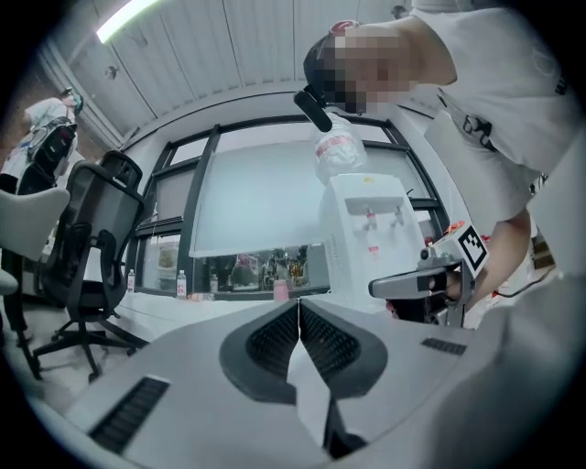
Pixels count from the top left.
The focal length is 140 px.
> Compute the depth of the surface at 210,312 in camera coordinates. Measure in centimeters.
60.9 centimeters
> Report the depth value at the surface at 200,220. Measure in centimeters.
113.4 centimeters
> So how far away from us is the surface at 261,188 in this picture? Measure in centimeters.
123.8 centimeters
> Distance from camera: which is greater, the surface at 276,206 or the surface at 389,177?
the surface at 276,206
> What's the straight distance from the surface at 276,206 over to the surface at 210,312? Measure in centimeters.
92.9 centimeters
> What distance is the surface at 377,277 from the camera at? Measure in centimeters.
36.6 centimeters
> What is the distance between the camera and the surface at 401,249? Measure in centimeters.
39.1 centimeters
